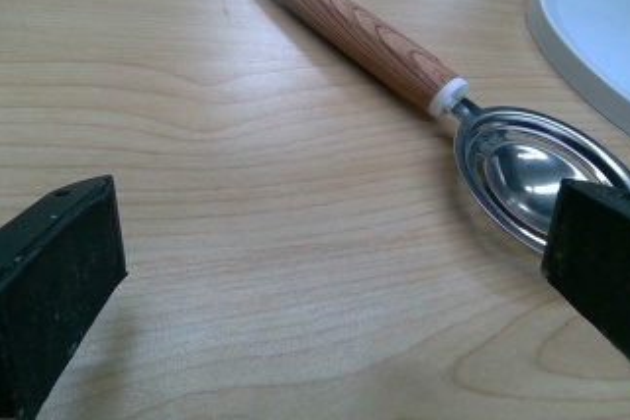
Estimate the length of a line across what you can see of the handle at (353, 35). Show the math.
Physical size ≈ 1.9 cm
Edges: (344, 50), (369, 12)
Apparent size = √((369 − 344)² + (50 − 12)²) = 45 px
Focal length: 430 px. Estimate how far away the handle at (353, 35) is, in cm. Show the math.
Distance from the camera = focal length × physical size ÷ apparent size = 430 × 1.9 ÷ 45 = 18.2 cm
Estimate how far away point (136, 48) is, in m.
0.168
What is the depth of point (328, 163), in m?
0.150
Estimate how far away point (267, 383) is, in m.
0.103
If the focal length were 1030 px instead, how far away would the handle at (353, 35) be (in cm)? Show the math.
Distance from the camera = focal length × physical size ÷ apparent size = 1030 × 1.9 ÷ 45 = 43.5 cm
